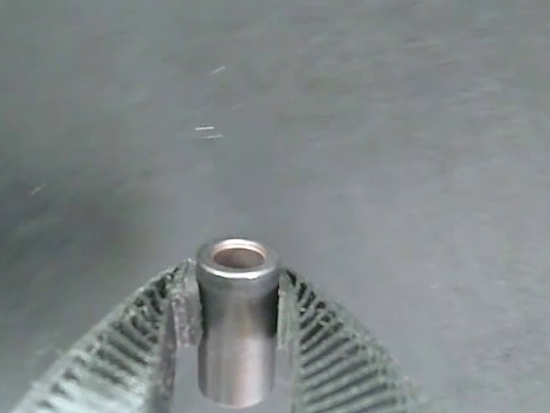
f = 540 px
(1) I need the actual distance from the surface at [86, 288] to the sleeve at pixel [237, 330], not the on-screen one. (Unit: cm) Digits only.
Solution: 11.0
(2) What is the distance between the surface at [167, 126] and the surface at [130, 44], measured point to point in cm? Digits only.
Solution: 3.4
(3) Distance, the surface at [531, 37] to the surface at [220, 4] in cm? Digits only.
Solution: 12.8
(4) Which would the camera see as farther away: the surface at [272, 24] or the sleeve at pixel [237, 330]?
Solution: surface at [272, 24]
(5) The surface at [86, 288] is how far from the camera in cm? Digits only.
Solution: 21.3
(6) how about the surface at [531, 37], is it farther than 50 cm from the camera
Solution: no
